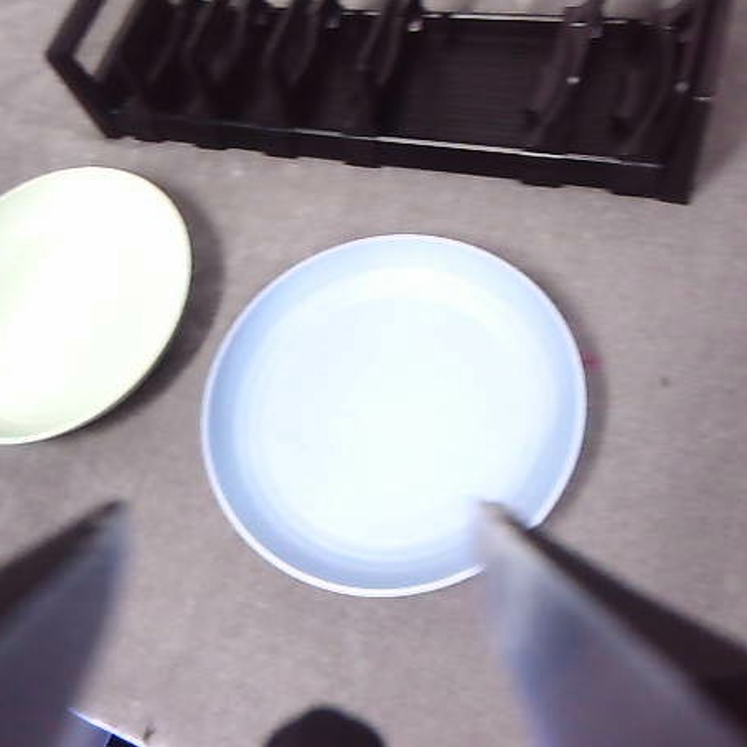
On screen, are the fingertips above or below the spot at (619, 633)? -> Above
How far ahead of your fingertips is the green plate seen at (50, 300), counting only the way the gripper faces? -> 372 mm
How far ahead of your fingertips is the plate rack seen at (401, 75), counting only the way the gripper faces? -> 409 mm
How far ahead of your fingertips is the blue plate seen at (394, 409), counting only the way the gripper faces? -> 256 mm
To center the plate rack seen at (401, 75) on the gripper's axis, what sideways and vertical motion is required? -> Right 57 mm, then up 79 mm
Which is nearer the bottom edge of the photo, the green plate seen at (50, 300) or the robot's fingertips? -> The robot's fingertips
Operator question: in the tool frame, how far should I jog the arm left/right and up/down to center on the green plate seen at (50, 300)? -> Left 178 mm, then down 63 mm
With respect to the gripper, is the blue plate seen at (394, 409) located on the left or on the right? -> Right
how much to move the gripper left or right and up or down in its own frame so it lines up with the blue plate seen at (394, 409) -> Right 44 mm, then down 92 mm
